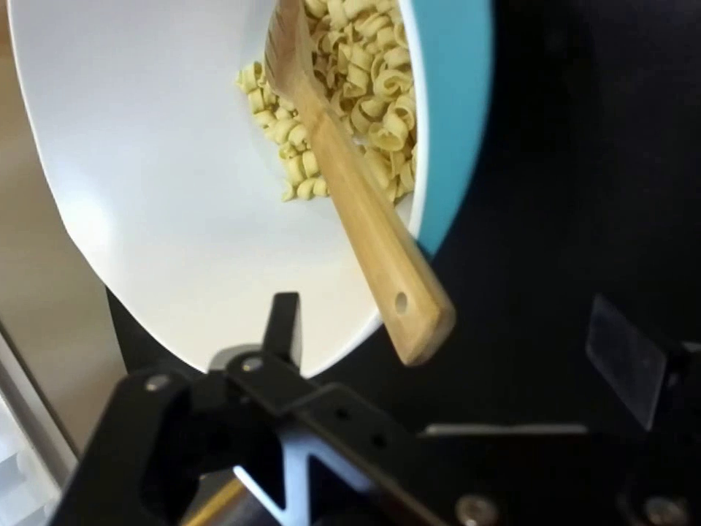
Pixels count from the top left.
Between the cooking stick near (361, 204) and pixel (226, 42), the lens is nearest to the cooking stick near (361, 204).
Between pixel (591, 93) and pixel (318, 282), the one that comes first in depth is pixel (591, 93).
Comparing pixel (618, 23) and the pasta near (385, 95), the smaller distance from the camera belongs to pixel (618, 23).
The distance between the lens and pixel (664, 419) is 91 millimeters.
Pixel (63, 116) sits 350 millimeters from the camera.
